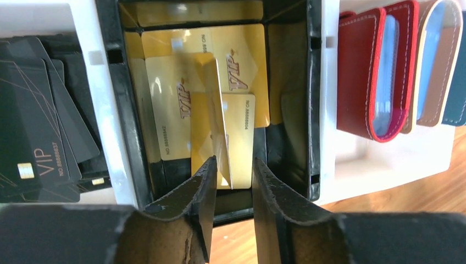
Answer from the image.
Input: What is the depth gap between the gripper fingertips and the card holder at (361, 27), along the approach direction only in cm?
Output: Approx. 4.4 cm.
Input: Determine if the card holder at (361, 27) is positioned left of the end effector. (Y/N)
Output: N.
